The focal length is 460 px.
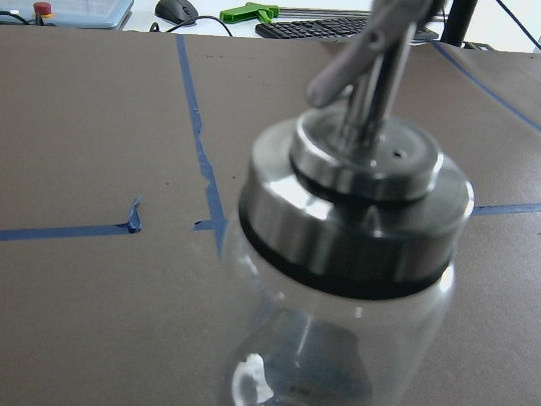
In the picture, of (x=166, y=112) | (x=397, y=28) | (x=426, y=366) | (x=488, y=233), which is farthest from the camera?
(x=166, y=112)

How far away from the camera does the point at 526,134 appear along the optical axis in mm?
536

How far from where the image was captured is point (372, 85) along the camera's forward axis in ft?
0.305

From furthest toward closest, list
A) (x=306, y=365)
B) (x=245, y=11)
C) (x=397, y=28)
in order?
(x=245, y=11), (x=306, y=365), (x=397, y=28)

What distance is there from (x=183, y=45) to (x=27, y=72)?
201 millimetres

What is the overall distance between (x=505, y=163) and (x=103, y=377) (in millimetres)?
423

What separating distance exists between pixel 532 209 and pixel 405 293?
0.376 metres

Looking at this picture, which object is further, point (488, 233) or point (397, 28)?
point (488, 233)

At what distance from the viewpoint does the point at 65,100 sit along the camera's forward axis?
0.452m

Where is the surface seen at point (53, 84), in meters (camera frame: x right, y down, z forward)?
(-0.224, -0.122, 0.475)

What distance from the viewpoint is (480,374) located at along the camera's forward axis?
0.265 m

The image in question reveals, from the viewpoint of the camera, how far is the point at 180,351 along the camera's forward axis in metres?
0.249

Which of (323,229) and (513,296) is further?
(513,296)

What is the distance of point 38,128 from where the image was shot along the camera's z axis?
40.6cm

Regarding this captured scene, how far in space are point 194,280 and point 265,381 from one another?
0.174 m

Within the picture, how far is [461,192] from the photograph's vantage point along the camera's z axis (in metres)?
0.101

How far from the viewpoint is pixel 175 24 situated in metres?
0.970

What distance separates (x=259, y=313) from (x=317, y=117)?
4.9 cm

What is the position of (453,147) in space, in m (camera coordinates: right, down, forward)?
(0.190, -0.057, 0.485)

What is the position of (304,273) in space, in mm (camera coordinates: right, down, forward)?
(7, 15, 96)

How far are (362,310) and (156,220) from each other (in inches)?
9.88

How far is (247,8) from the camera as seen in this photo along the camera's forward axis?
1.064m

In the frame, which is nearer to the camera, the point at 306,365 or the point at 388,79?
the point at 388,79
